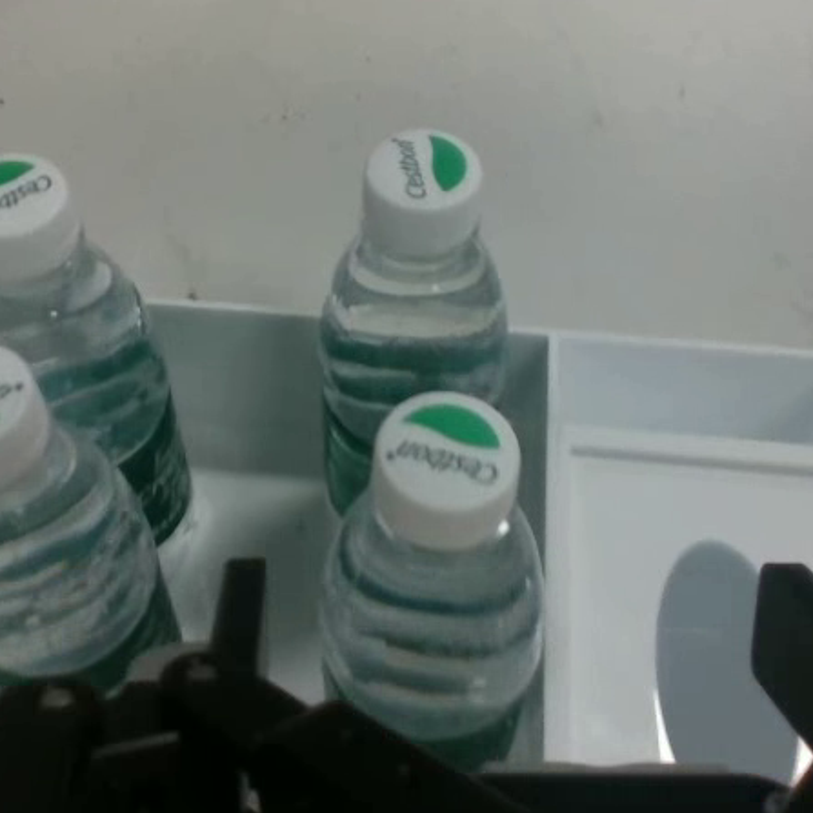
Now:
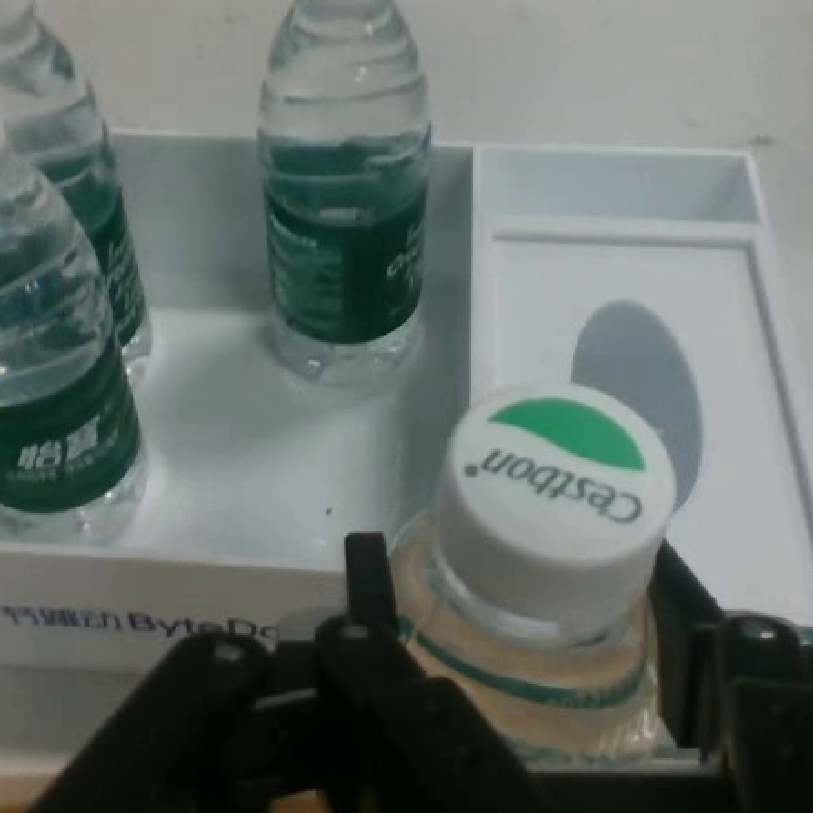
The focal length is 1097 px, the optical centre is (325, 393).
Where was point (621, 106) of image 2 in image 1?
[703, 236]
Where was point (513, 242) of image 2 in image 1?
[594, 458]
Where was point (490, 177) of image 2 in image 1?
[566, 365]
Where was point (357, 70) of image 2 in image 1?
[432, 307]
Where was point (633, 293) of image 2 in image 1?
[725, 529]
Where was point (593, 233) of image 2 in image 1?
[682, 453]
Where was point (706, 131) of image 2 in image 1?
[796, 271]
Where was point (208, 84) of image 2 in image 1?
[262, 197]
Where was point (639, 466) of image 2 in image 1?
out of view
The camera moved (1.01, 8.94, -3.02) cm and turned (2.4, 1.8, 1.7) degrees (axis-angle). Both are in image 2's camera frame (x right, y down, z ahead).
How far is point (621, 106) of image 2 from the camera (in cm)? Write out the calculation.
Match in image 1: (703, 236)
Lens distortion: small
Without the rotation = (703, 236) rotated by (-2.4, -1.8, -1.7) degrees = (659, 274)
Parallax in y = 274 - 106 = 168 px
Pixels from centre = 274 - 393 = -119 px
Depth = (focal length × move down - pixels from centre × move ahead) / parallax = (1097 × 8.94 - (-119) × (-3.02)) / 168 = (9807.18 - 359.38) / 168 = 9447.8 / 168 = 56.2 cm
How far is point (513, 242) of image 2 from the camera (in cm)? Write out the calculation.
Match in image 1: (594, 458)
Lens distortion: small
Without the rotation = (594, 458) rotated by (-2.4, -1.8, -1.7) degrees = (561, 496)
Parallax in y = 496 - 242 = 254 px
Pixels from centre = 496 - 393 = 103 px
Depth = (focal length × move down - pixels from centre × move ahead) / parallax = (1097 × 8.94 - 103 × (-3.02)) / 254 = (9807.18 - (-311.06)) / 254 = 10118.24 / 254 = 39.8 cm
